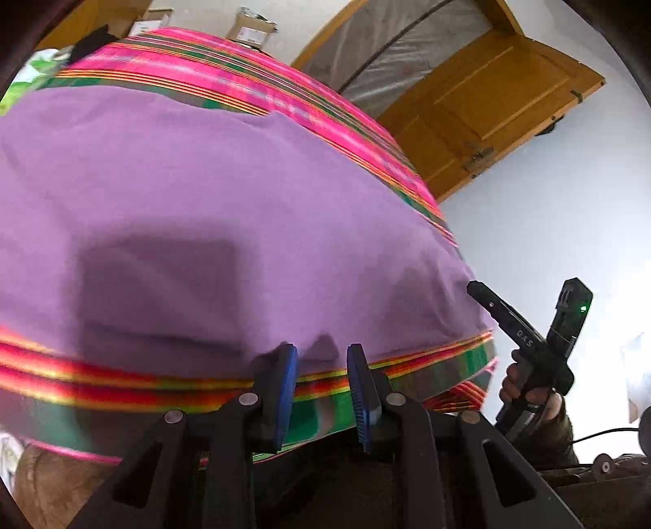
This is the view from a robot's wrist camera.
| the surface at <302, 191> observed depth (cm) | 17.5 |
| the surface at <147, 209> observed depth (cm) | 9.9 |
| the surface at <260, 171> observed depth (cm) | 15.4 |
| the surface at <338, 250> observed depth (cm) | 17.4 |
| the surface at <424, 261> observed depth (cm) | 25.7 |
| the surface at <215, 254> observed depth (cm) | 11.5 |
